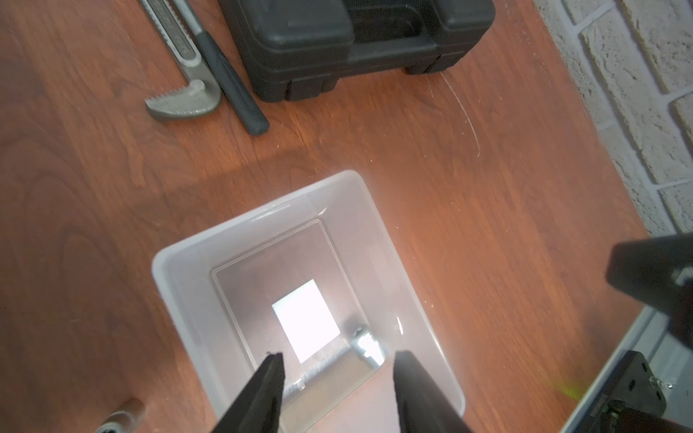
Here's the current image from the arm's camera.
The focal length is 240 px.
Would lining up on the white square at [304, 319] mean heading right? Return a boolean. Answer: false
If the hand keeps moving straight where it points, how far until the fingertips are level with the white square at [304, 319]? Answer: 0.073 m
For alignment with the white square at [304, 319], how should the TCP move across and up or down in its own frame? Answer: 0.029 m to the left / 0.060 m down
